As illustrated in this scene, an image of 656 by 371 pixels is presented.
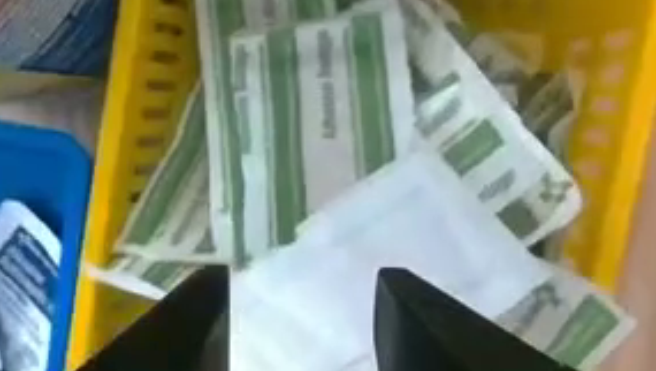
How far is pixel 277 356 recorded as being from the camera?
0.523 ft

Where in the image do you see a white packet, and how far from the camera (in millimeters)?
(311, 291), 158 millimeters

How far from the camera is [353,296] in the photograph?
0.514ft

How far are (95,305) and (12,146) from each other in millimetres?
80

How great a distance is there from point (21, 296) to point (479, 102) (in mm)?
155

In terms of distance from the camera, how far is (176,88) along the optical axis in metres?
0.185

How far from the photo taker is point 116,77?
16.6cm

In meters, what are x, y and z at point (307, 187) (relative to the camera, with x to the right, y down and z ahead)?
(-0.005, 0.000, 0.165)

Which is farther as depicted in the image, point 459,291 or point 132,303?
point 132,303

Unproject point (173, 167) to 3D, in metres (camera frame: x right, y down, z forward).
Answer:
(-0.037, -0.004, 0.175)

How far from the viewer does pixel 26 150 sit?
22.5cm

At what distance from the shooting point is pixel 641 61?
0.497 feet

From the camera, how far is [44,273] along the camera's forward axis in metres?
0.227

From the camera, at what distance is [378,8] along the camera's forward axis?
16.9 centimetres

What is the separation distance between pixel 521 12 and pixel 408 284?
4.25 inches

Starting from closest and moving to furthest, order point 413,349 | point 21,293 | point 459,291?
point 413,349
point 459,291
point 21,293

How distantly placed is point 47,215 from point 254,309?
10.1 cm

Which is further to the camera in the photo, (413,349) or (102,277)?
(102,277)
